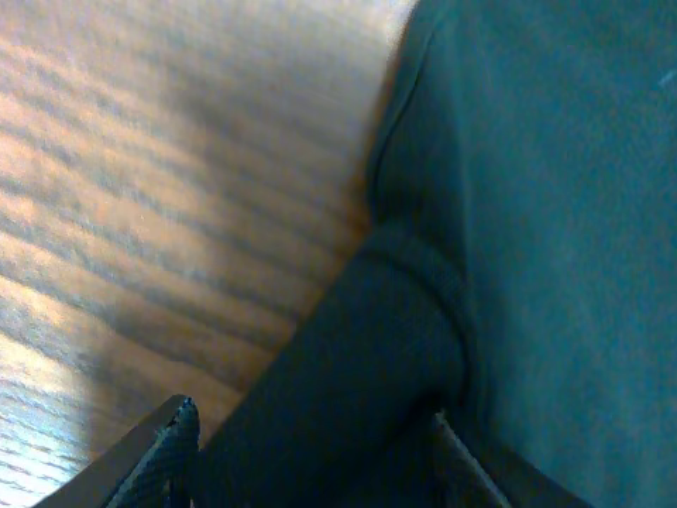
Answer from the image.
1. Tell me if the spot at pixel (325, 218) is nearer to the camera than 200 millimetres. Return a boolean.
True
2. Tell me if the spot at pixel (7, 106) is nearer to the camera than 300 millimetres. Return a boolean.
True
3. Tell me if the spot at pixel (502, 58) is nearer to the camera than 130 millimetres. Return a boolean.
False
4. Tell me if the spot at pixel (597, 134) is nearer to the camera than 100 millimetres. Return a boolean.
False
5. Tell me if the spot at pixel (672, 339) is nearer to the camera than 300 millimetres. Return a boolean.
True
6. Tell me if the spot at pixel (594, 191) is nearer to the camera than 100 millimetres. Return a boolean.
False
